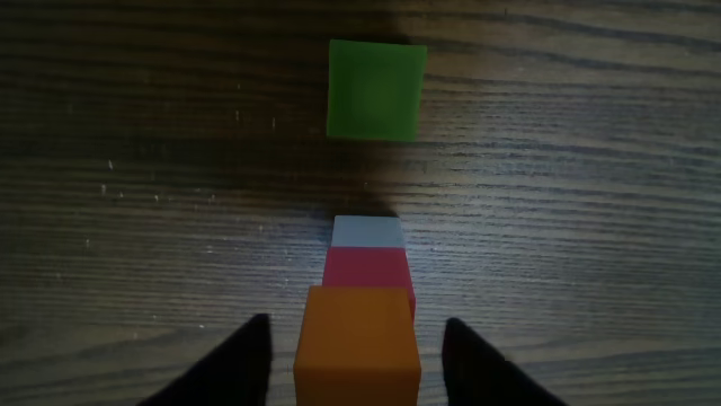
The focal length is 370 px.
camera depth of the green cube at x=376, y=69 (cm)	9.9
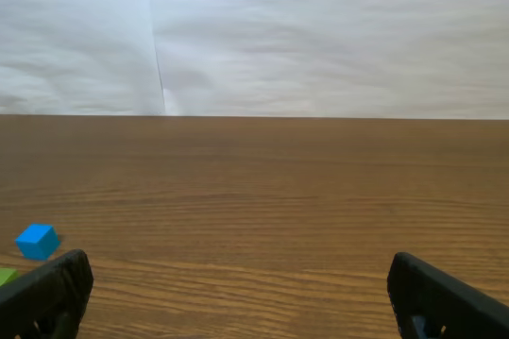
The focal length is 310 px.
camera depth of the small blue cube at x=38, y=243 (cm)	31.9
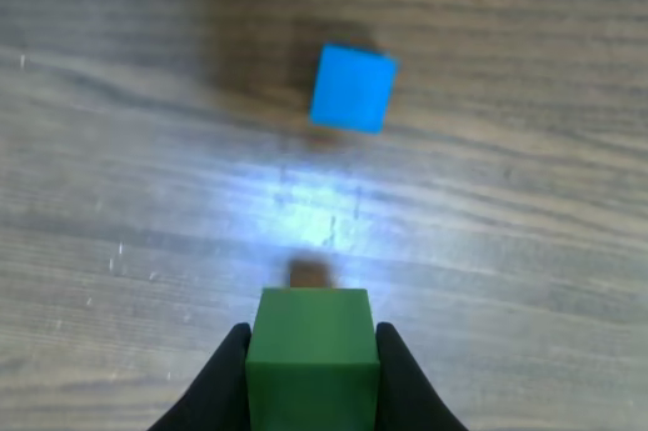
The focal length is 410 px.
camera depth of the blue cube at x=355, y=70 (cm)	14.2
